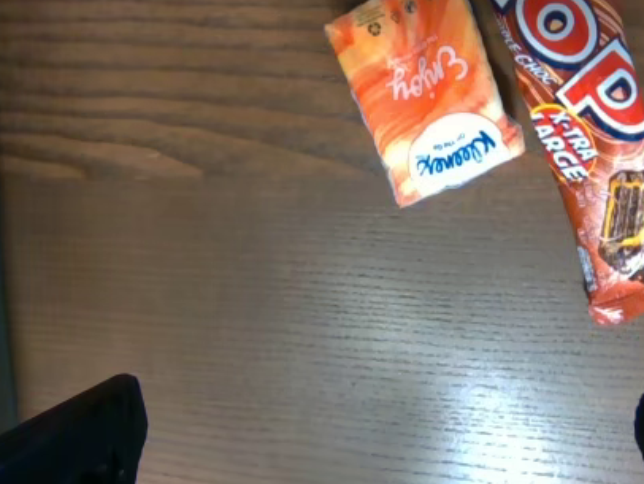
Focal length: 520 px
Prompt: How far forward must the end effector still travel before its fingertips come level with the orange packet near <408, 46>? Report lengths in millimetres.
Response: It's 120 mm.

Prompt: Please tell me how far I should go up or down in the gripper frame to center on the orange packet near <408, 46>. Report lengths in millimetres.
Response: Go 47 mm up.

